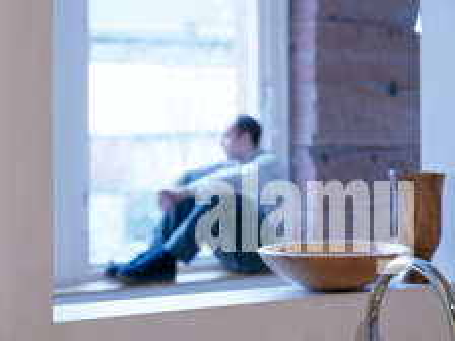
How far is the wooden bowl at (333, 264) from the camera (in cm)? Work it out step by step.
Endpoints: (260, 256), (409, 253)
Real size ≈ 23.3 cm
Size in pixels = sqrt((409 - 260)^2 + (256 - 253)^2) = 149 px
Focal length ≈ 1040 px
Depth = focal length * real size / size in pixels = 1040 * 23.3 / 149 = 162.6 cm
